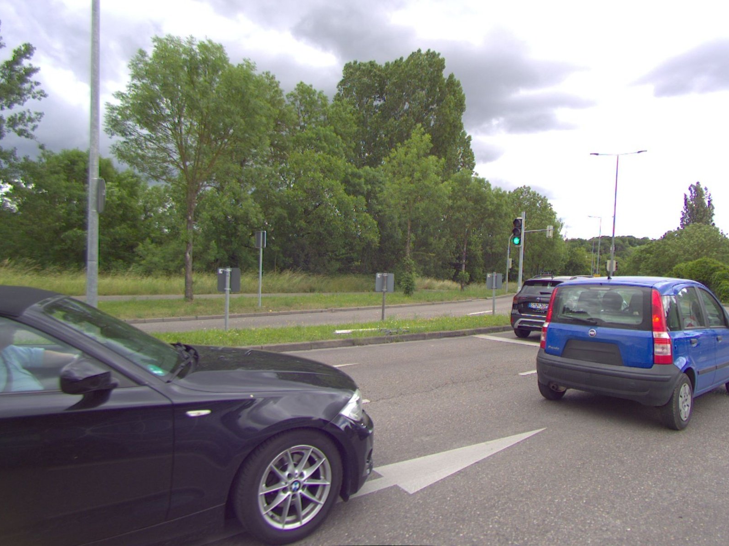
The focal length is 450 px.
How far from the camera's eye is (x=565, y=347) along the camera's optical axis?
4.95 meters

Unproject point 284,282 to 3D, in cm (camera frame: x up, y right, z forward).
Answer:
(-57, -486, 2803)

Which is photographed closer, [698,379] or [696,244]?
[698,379]

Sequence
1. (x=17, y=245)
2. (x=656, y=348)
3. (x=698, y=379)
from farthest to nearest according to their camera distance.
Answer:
(x=17, y=245)
(x=698, y=379)
(x=656, y=348)

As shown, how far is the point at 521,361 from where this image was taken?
7.73 metres

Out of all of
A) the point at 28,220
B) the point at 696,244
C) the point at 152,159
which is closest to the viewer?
the point at 152,159

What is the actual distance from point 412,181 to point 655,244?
59527 millimetres

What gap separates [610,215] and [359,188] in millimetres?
20629

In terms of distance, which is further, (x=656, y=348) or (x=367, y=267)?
(x=367, y=267)

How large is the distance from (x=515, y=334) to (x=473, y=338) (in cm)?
125

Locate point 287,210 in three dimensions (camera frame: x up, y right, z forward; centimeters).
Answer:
(404, -518, 3073)

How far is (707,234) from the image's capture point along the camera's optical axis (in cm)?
5310

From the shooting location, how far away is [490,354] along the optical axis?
8.44 m

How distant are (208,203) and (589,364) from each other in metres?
27.7

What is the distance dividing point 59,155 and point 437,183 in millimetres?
31681

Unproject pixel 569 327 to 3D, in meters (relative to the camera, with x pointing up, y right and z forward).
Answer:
(-0.58, 2.26, 4.83)

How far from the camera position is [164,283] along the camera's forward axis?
23279 millimetres

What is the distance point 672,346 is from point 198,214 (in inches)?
1128

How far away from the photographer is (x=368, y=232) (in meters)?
31.2

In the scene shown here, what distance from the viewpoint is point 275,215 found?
29.6 meters

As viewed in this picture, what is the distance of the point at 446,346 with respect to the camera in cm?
933

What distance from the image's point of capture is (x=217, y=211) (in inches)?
1098

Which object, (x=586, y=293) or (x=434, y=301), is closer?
(x=586, y=293)
